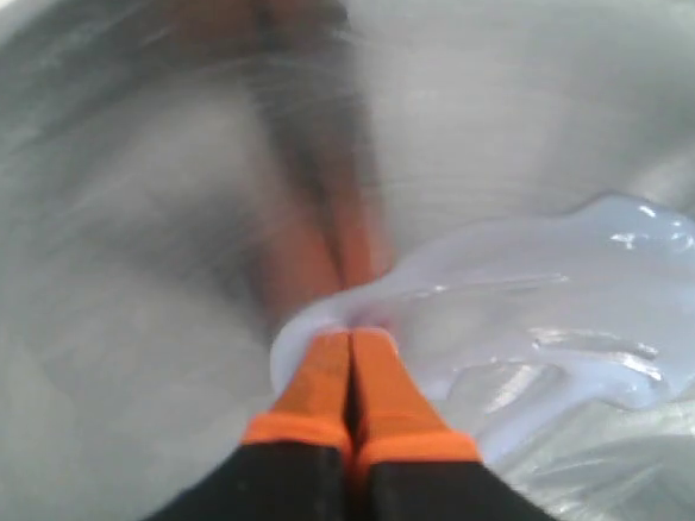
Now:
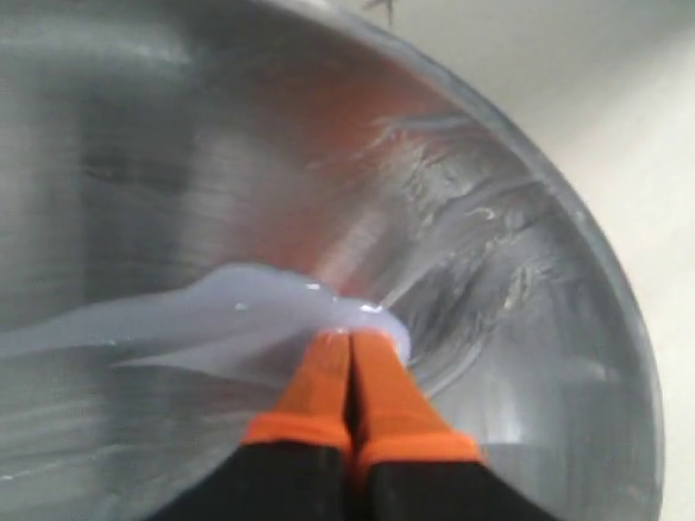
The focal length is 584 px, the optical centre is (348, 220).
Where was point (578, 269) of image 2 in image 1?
out of view
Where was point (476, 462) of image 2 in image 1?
on the gripper
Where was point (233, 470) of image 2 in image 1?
on the gripper
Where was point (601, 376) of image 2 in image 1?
out of view
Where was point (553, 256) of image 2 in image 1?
out of view
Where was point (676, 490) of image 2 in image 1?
out of view
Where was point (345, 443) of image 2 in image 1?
on the gripper
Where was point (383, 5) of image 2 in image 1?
out of view
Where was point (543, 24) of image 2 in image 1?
out of view
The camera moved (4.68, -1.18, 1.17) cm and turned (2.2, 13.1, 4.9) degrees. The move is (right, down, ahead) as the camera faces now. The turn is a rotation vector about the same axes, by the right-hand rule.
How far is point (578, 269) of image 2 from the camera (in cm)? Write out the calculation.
Match in image 1: out of view, so can't triangulate
Estimated depth ≈ 13.3 cm
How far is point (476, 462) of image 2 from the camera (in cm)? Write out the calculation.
Match in image 1: it moves with the camera, so can't triangulate
Estimated depth ≈ 7.6 cm
